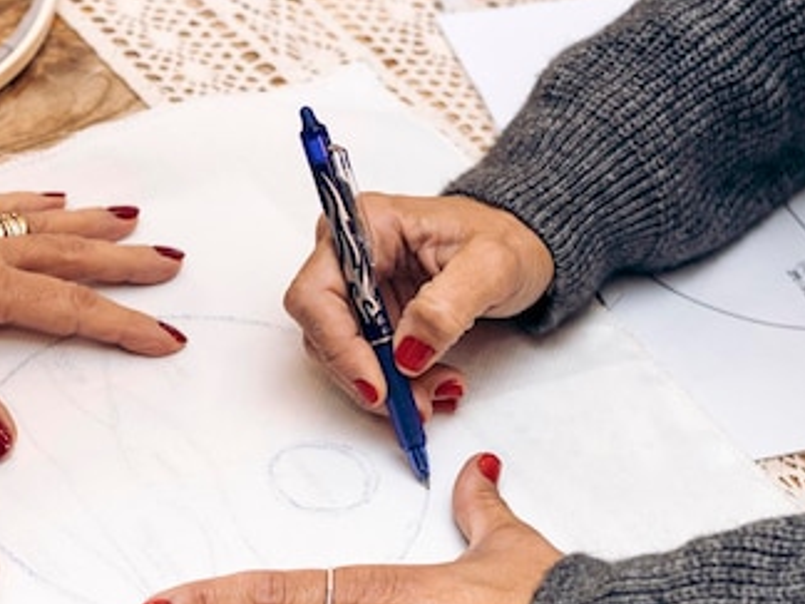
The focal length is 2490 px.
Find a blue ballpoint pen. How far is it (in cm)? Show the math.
Position in the image: (361, 282)
Endpoints: (306, 108), (426, 480)
Apparent span = √((426 - 306)² + (480 - 108)²) = 391 px
Physical span ≈ 13.4 cm
Depth = focal length · physical span / apparent span = 2490 · 13.4 / 391 = 85.3 cm
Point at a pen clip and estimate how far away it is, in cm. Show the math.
Position in the image: (349, 200)
Endpoints: (334, 142), (371, 269)
Apparent span = √((371 - 334)² + (269 - 142)²) = 132 px
Physical span ≈ 4.5 cm
Depth = focal length · physical span / apparent span = 2490 · 4.5 / 132 = 84.9 cm
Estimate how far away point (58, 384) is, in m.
0.87
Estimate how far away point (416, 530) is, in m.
0.84
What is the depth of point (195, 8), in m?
1.02
